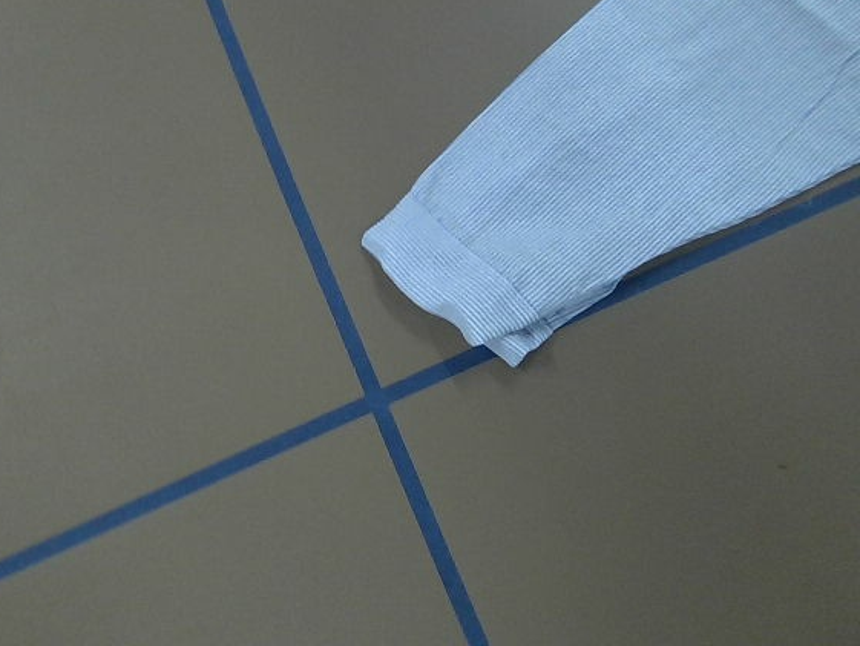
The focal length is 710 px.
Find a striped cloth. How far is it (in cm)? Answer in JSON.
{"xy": [698, 100], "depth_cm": 41.8}
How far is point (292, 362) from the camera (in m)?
0.416
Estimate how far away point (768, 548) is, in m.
0.367
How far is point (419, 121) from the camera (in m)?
0.436
